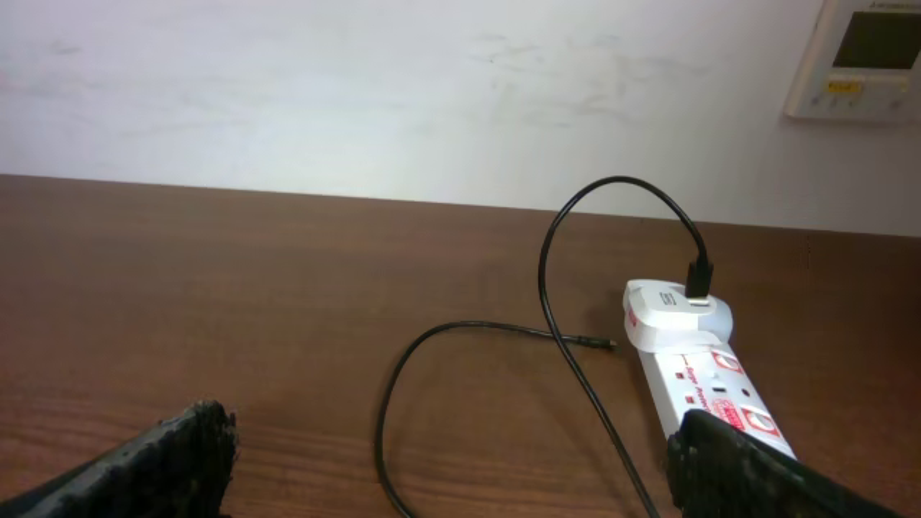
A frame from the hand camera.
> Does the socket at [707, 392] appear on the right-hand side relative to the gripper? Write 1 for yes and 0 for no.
1
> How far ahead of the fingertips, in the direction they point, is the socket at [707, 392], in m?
0.172 m
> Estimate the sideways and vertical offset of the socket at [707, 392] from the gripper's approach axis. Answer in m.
right by 0.164 m and down by 0.137 m
